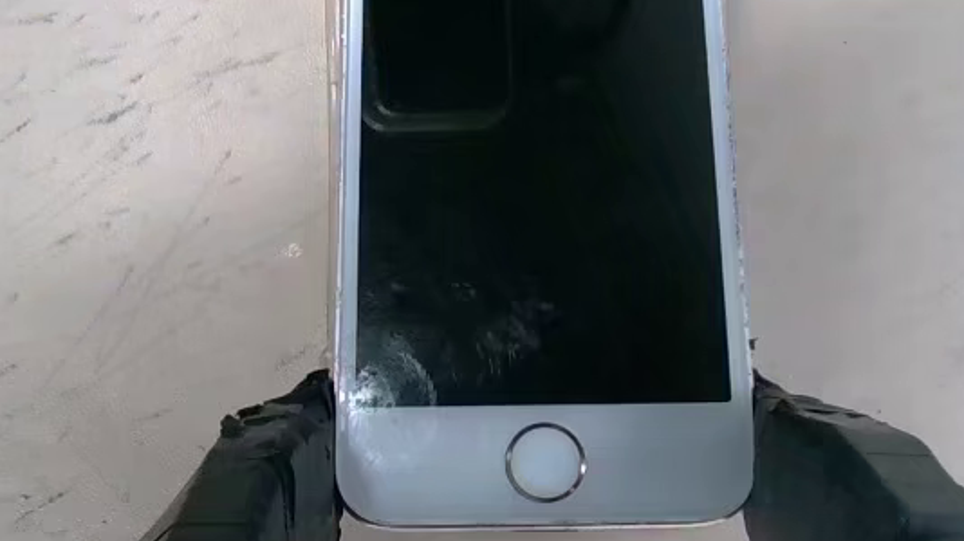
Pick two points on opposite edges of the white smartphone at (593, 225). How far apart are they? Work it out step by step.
True size ≈ 5.4 cm
Edge pixels: (339, 227), (738, 225)
Apparent size = √((738 - 339)² + (227 - 225)²) = 399 px
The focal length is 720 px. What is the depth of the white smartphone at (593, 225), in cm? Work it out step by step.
Depth = focal length × true size / apparent size = 720 × 5.4 / 399 = 9.7 cm
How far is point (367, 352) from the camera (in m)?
0.095
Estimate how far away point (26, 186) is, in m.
0.111
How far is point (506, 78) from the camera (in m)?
0.100
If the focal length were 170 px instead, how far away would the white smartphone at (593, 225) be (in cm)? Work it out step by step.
Depth = focal length × true size / apparent size = 170 × 5.4 / 399 = 2.3 cm
